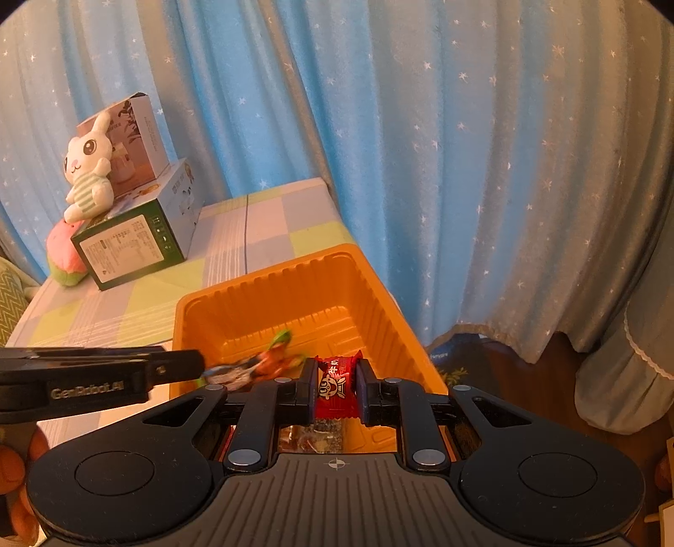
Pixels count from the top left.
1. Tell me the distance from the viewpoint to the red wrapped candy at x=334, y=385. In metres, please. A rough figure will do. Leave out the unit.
0.12
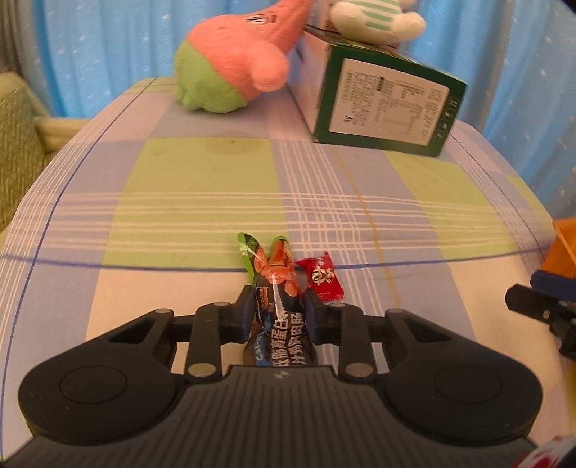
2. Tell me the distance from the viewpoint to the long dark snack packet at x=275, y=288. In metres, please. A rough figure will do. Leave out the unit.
0.15
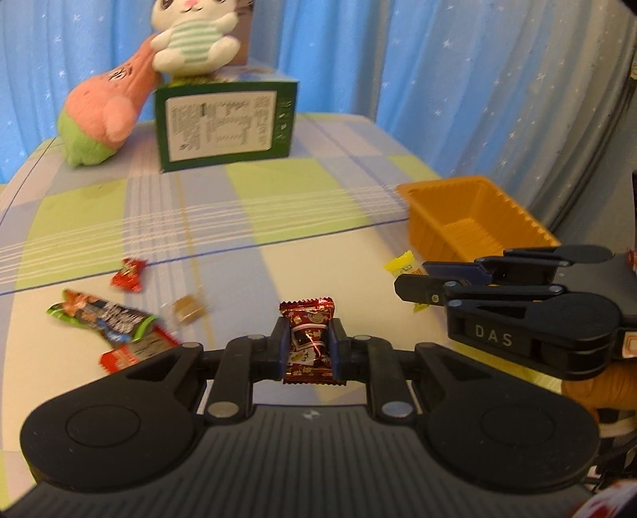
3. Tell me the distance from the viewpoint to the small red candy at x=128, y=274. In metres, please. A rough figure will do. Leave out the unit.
0.24
